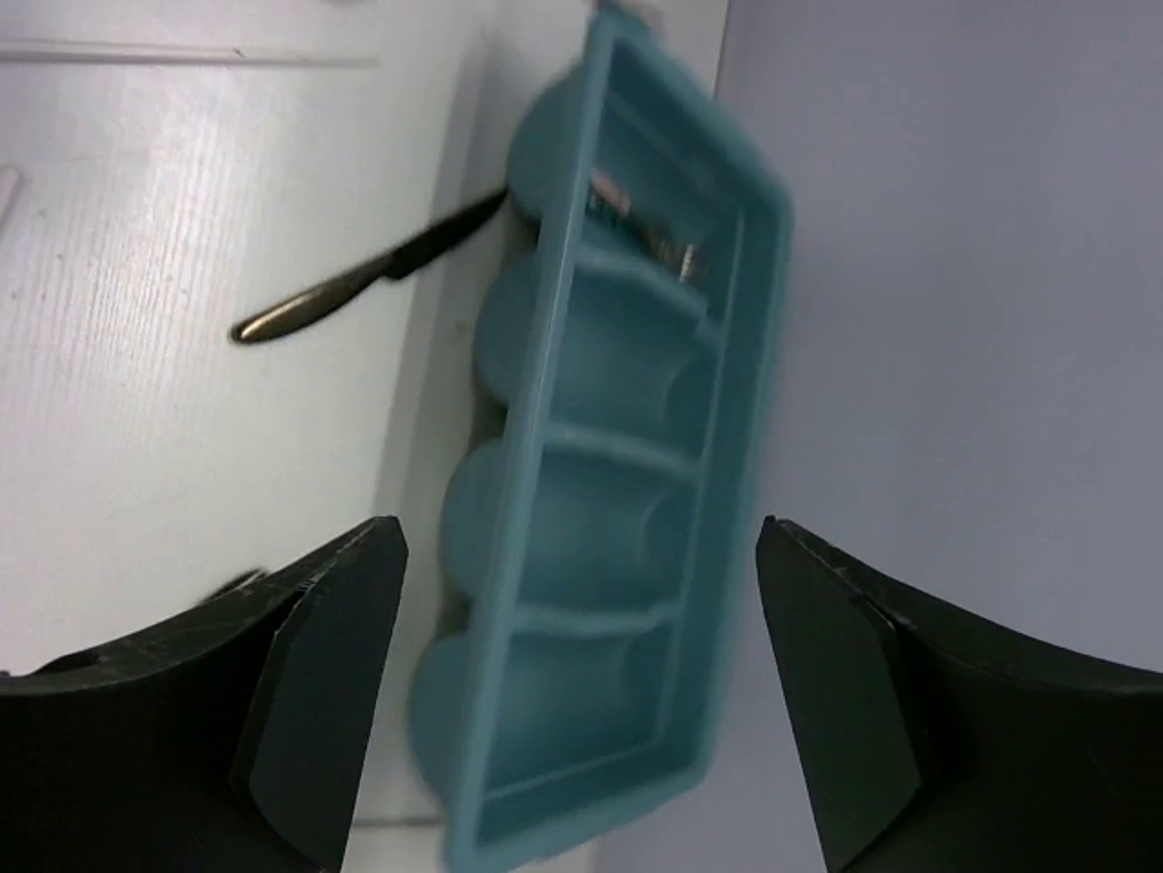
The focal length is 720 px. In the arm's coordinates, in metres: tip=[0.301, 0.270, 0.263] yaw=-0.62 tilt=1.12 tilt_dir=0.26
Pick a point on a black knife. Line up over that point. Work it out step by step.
Black knife: pixel (313, 304)
Going straight down, the gripper lands at: (106, 452)
Gap right in the picture ≈ 0.101 m
Gap up in the picture ≈ 0.070 m
Picture right, in the arm's axes = (cos(yaw), sin(yaw)) = (cos(-0.62), sin(-0.62)) = (0.814, -0.581)
Picture up, in the arm's axes = (-sin(yaw), cos(yaw)) = (0.581, 0.814)
Move = gap right × picture right + gap up × picture up = 0.101 × (0.814, -0.581) + 0.070 × (0.581, 0.814) = (0.123, -0.002) m
New position = tip + move = (0.301, 0.270) + (0.123, -0.002) = (0.424, 0.268) m
Length of the move = √(0.123² + (-0.002)²) = 0.123 m
Lined up before the move (within 0.02 m)? 0.123 ≥ 0.02, so no
